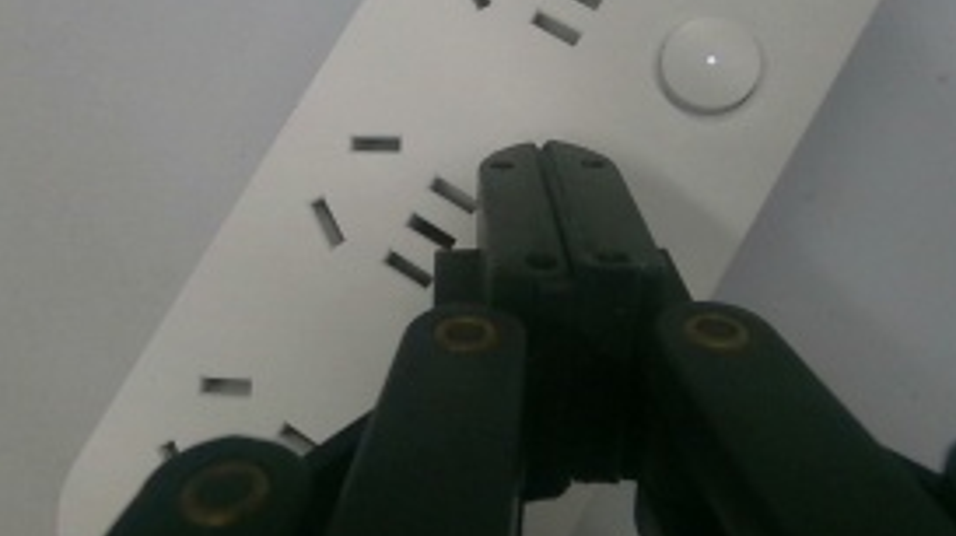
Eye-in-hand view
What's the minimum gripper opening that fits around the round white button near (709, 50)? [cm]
1.4
